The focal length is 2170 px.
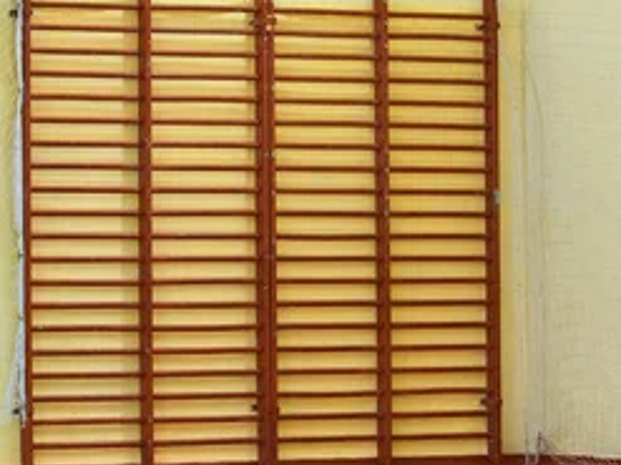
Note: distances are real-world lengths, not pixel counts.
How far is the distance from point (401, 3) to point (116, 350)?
114 inches

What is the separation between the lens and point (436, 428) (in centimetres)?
1384

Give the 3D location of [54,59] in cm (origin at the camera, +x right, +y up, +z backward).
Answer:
(-157, 106, -1329)

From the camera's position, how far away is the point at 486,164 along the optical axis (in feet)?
45.9

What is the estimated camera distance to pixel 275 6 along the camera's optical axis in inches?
540

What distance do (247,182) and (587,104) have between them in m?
2.15

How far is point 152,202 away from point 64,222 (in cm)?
55

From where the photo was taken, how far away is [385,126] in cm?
1372

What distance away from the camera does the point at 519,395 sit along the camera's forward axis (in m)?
14.0

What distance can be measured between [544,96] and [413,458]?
2437mm

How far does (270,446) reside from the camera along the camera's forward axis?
13470mm

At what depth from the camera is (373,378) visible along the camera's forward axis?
1370cm

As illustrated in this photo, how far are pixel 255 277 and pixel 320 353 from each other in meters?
0.64

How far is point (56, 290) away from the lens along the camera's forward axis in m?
13.2

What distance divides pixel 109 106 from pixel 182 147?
0.52 metres

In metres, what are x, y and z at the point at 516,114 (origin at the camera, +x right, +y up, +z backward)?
(1.32, 0.76, -14.00)

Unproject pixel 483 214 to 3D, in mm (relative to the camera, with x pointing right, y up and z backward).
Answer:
(1113, 112, -13977)

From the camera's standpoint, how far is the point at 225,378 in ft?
44.2
